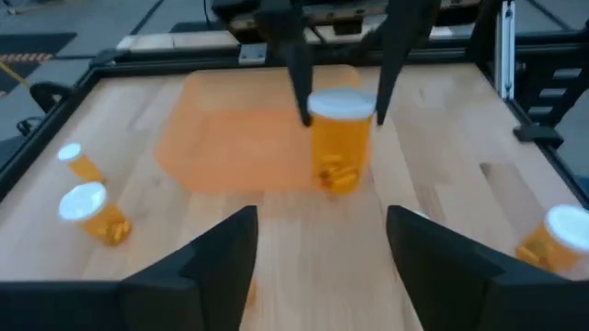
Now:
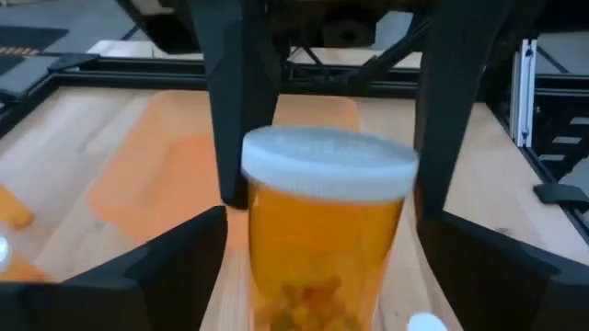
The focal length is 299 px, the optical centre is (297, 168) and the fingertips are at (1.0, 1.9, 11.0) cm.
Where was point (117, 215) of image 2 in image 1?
[174, 168]
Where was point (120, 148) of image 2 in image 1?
[168, 120]
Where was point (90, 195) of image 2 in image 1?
[154, 153]
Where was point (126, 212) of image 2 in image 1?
[182, 164]
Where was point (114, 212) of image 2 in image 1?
[172, 166]
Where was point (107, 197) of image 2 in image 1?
[166, 154]
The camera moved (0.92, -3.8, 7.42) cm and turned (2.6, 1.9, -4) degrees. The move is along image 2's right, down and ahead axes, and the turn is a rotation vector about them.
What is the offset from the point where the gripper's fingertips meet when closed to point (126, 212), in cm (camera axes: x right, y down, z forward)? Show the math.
Same point in image 1: (182, 164)
Lens distortion: small
Corrected for the turn = (182, 164) rotated by (-2.6, -1.9, 4) degrees = (171, 169)
Shift in x = 171 - 126 = 45 px
Pixels from centre = 171 - 297 = -126 px
Depth = (focal length * move right - pixels from centre * move ahead) / shift = (299 * 0.92 - (-126) * 7.42) / 45 = (275.08 - (-934.92)) / 45 = 1210 / 45 = 26.9 cm
Right of the camera = (x - centre x) * depth / focal length = (126 - 297) * 26.9 / 299 = -15.4 cm
Down from the camera = (y - centre y) * depth / focal length = (212 - 168) * 26.9 / 299 = 4.0 cm
Offset = (right, down, depth) - fingertips = (-15.4, 4.0, 26.9) - (1.0, 1.9, 11.0) = (-16.4, 2.1, 15.9) cm
Between the fingers? no
